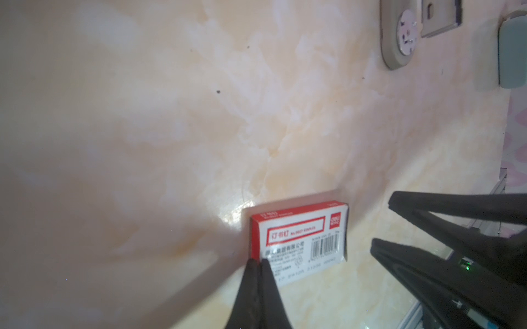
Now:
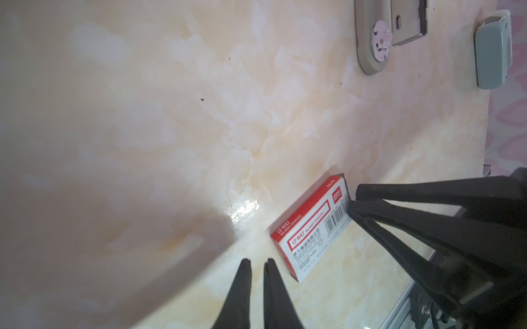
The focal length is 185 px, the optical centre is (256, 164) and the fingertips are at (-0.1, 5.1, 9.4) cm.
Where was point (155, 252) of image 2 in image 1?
[164, 258]
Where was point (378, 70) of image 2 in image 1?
[402, 65]
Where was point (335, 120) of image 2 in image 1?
[355, 118]
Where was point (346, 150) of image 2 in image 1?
[366, 150]
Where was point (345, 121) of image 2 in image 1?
[366, 119]
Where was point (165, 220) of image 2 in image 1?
[176, 223]
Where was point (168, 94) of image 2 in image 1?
[182, 84]
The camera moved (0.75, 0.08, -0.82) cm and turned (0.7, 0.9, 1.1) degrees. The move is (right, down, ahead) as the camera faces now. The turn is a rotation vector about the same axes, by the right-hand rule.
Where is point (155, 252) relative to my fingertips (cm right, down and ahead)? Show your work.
In image 1: (164, 258)
Lens distortion: small
Without the rotation = (164, 258) rotated by (-0.7, -0.9, -1.1) degrees = (162, 263)
Shift in y = 263 − 252 = 11 px
Pixels from centre = 263 − 164 = 99 px
Depth = (focal length × move down − pixels from centre × move ahead) / shift = (185 × 0.08 − 99 × (-0.82)) / 11 = (14.8 − (-81.18)) / 11 = 95.98 / 11 = 8.7 cm
Right of the camera ≈ -4.8 cm
Down from the camera ≈ 3.9 cm
Offset = (right, down, depth) − fingertips = (-4.8, 3.9, 8.7) − (-0.1, 5.1, 9.4) = (-4.7, -1.2, -0.7) cm
Would closing now pinch that exact spot? maybe
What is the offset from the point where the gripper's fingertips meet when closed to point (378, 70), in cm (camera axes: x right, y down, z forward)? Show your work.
In image 1: (402, 65)
Lens distortion: small
Without the rotation = (402, 65) rotated by (-0.7, -0.9, -1.1) degrees = (395, 66)
Shift in x = 395 − 378 = 17 px
Pixels from centre = 395 − 256 = 139 px
Depth = (focal length × move right − pixels from centre × move ahead) / shift = (185 × 0.75 − 139 × (-0.82)) / 17 = (138.75 − (-113.98)) / 17 = 252.73 / 17 = 14.9 cm
Right of the camera ≈ 9.9 cm
Down from the camera ≈ -7.1 cm
Offset = (right, down, depth) − fingertips = (9.9, -7.1, 14.9) − (-0.1, 5.1, 9.4) = (10.0, -12.2, 5.5) cm
Would closing now pinch that exact spot? no
